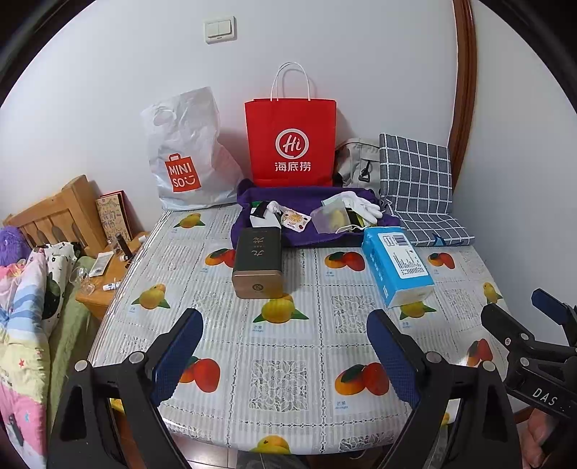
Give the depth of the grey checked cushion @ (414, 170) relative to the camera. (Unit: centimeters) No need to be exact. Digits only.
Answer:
50
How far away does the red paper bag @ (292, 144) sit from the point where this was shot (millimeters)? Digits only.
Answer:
524
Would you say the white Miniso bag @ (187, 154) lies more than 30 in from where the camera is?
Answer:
No
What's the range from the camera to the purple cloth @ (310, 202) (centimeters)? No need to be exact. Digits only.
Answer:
59
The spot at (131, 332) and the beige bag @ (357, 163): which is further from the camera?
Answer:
beige bag @ (357, 163)
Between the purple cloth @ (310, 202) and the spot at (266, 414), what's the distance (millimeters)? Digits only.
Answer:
504
